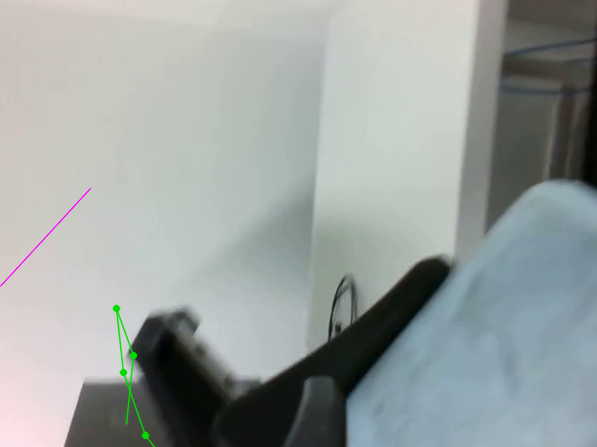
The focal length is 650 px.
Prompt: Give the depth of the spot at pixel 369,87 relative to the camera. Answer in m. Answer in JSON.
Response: {"value_m": 0.912}

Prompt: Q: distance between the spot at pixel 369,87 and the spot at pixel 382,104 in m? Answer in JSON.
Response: {"value_m": 0.058}

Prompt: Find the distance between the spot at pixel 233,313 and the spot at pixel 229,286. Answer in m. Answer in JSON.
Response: {"value_m": 0.049}

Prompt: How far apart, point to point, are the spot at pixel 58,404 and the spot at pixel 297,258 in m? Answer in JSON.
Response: {"value_m": 0.486}

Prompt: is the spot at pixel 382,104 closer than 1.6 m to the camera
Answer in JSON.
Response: {"value": true}

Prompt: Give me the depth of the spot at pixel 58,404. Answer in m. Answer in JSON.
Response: {"value_m": 1.108}

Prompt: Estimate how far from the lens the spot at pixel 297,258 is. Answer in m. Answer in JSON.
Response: {"value_m": 1.193}

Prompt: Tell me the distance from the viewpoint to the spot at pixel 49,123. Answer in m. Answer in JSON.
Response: {"value_m": 1.073}

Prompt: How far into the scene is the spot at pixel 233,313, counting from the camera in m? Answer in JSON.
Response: {"value_m": 1.171}

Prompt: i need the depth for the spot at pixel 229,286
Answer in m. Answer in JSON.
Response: {"value_m": 1.164}

